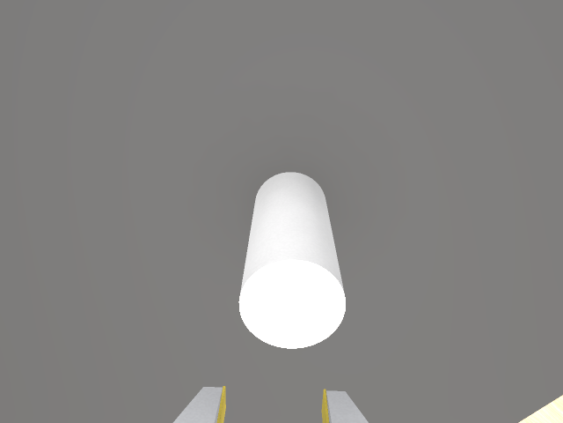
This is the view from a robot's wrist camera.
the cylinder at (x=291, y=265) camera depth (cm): 12
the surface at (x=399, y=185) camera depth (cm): 19
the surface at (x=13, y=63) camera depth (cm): 17
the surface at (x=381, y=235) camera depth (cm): 20
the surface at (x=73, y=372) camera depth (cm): 23
